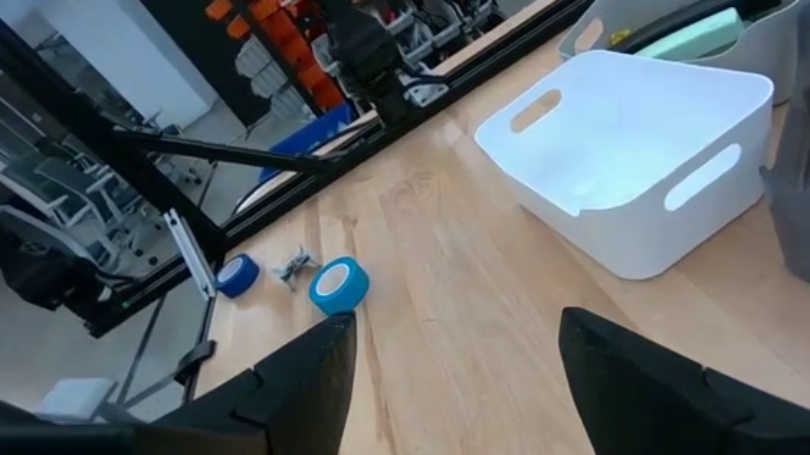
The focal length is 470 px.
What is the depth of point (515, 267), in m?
0.400
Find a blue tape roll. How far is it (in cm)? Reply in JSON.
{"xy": [338, 290], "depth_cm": 47.1}
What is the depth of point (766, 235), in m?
0.302
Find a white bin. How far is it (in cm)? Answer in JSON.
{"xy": [632, 164], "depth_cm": 40.6}
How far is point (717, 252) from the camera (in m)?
0.312
